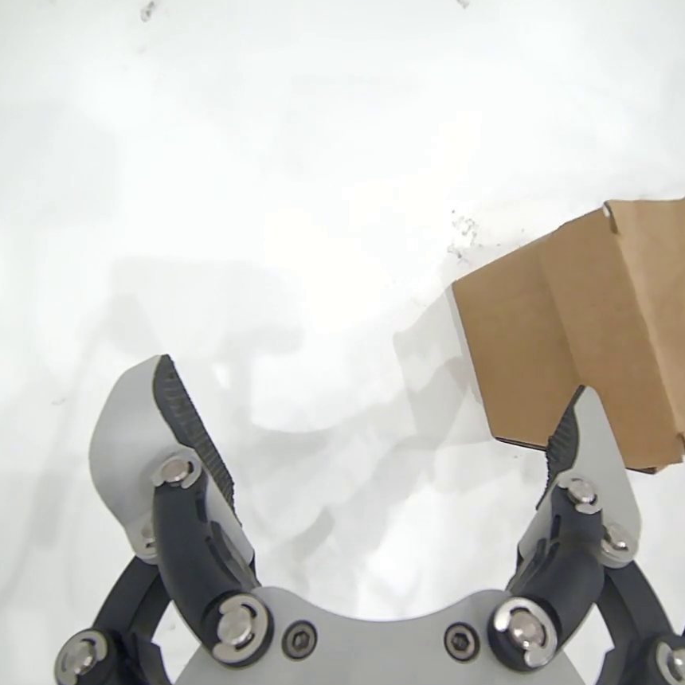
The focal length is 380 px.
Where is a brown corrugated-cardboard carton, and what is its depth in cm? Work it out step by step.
Position in the image: (628, 303)
Opposite edges: (584, 216), (639, 468)
Span in pixels = sqrt((639 - 584)^2 + (468 - 216)^2) = 258 px
Actual span: about 8.2 cm
Depth = focal length * actual span / span in pixels = 380 * 8.2 / 258 = 12.1 cm
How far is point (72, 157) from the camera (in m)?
0.132
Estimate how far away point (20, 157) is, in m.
0.126
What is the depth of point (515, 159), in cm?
20.4
